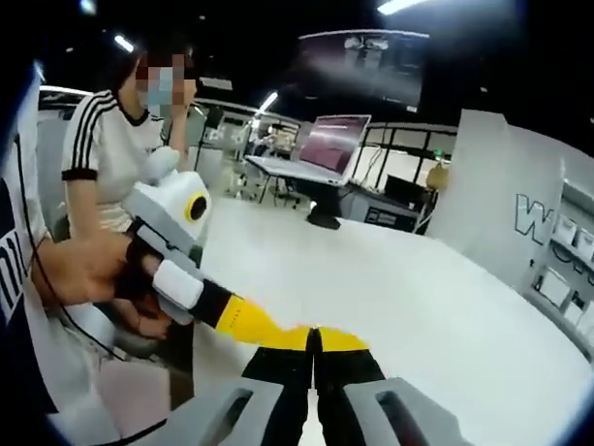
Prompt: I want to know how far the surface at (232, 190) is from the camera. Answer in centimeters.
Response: ~384.5 cm

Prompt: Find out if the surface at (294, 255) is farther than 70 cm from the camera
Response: nope

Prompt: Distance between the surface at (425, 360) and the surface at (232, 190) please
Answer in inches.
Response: ~158.0 in

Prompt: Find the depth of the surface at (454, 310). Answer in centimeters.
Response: ~29.9 cm

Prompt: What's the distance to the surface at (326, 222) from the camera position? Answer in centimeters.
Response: ~58.5 cm

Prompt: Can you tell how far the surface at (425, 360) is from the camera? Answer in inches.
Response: ~6.9 in

